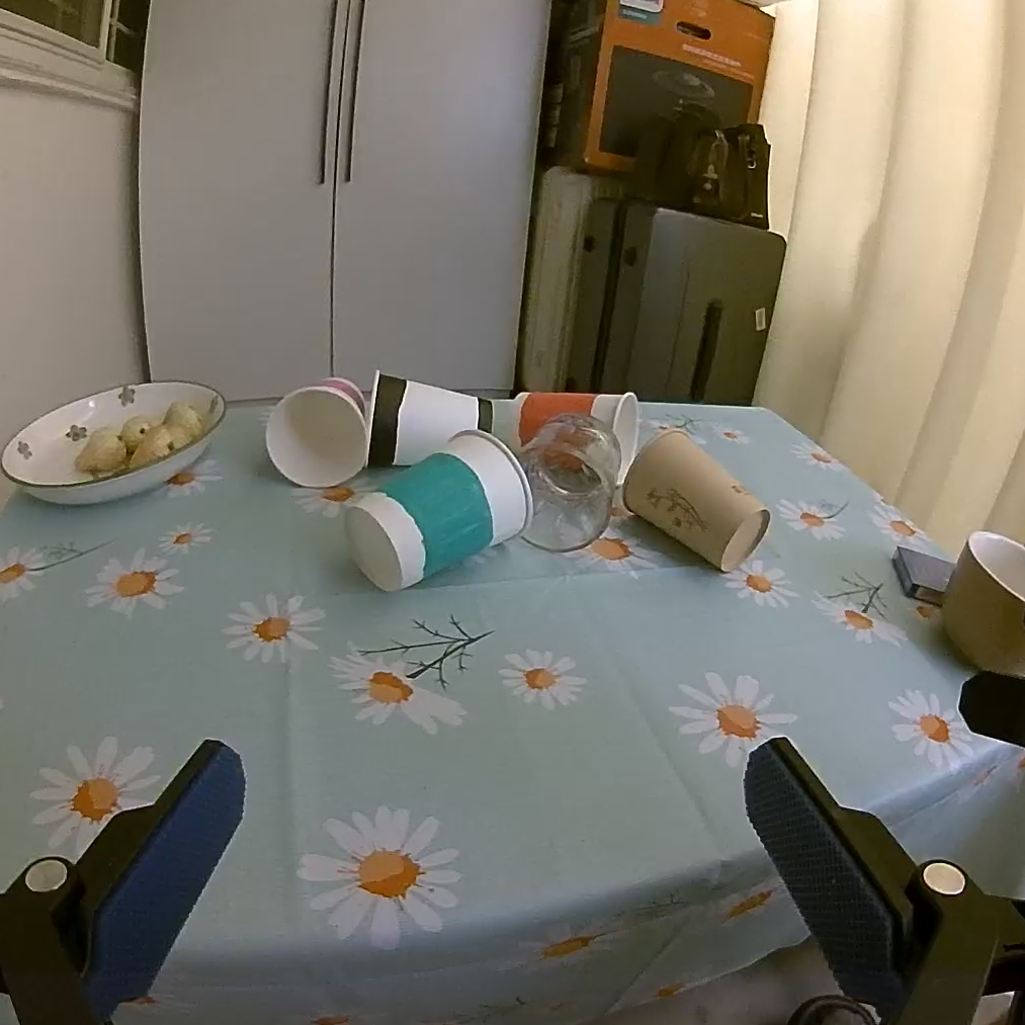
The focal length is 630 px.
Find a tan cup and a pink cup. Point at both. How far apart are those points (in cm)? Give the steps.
Tan cup: pixel (694, 500), depth: about 38.7 cm
Pink cup: pixel (314, 431), depth: about 43.1 cm
Difference in the image plane: about 26.5 cm
Depth difference = 43.1 - 38.7 = 4.4 cm
Total distance = sqrt(difference in the image plane^2 + depth difference^2) = sqrt(26.5^2 + 4.4^2) = 26.9 cm
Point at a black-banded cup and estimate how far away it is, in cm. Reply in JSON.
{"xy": [429, 420], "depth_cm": 44.6}
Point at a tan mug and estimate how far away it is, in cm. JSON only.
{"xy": [996, 598], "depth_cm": 30.2}
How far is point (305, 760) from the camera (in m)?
0.255
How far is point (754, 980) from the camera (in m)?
0.528
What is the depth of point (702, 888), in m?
0.230
